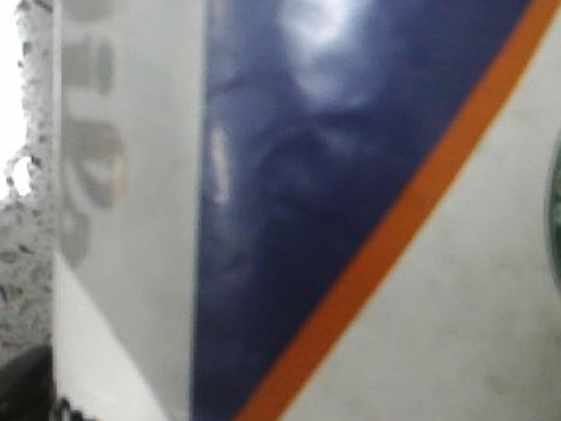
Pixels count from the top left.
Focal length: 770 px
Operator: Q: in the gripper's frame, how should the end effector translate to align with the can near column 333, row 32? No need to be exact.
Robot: Translate 0 cm left and 6 cm up.
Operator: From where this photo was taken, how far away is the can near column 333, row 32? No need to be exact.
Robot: 7 cm from the camera.
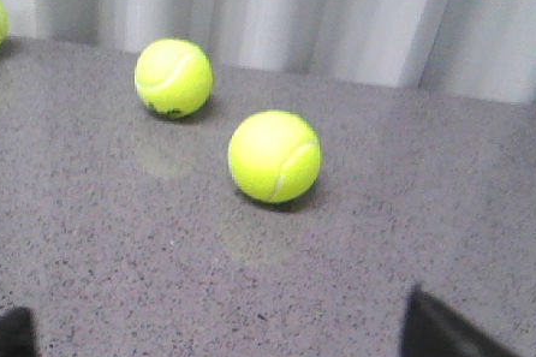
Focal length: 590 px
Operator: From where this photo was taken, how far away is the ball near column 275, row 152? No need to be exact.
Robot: 40 cm from the camera.
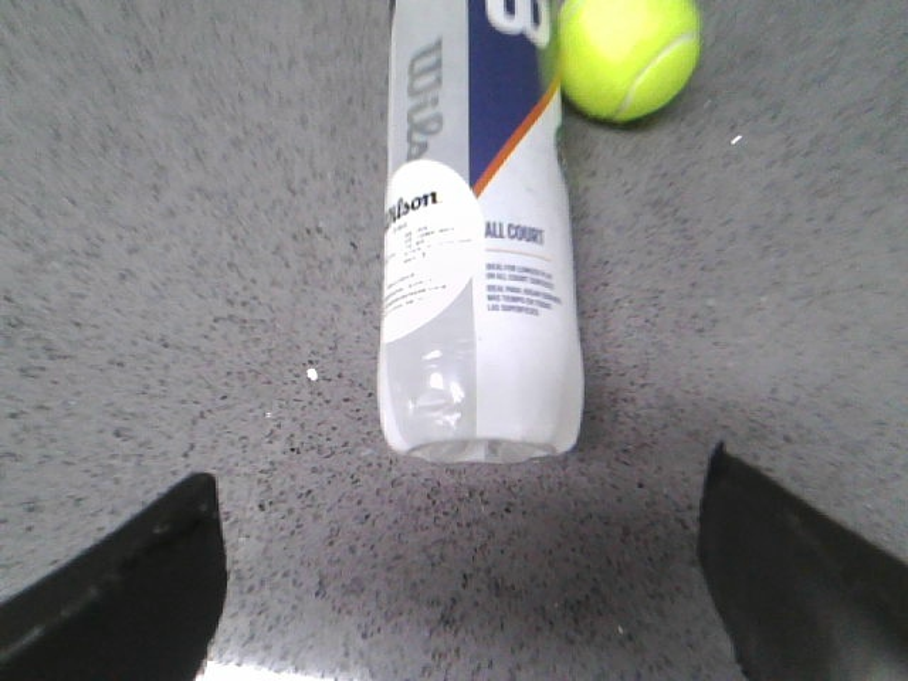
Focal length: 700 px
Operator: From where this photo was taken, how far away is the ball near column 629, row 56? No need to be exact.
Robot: 30 cm from the camera.
